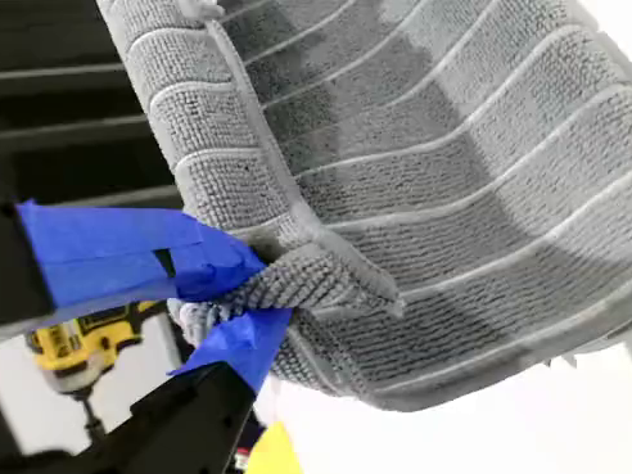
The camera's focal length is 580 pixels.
If you measured straight from point x=603, y=373 to point x=581, y=454 with a ruler, what would you get, in cm?
4.2cm
If you measured straight from point x=590, y=5 to point x=508, y=32 with a ruler, what would you get, in cm?
3.4cm
i need the depth for point x=581, y=454
Use cm.
22.4cm
For this image, determine the depth of point x=603, y=373. Use cm.
20.2cm
i need the depth for point x=508, y=32
Use cm.
17.5cm
Tell me if point x=590, y=5 is beyond 40cm from the camera. Answer yes or no.
no
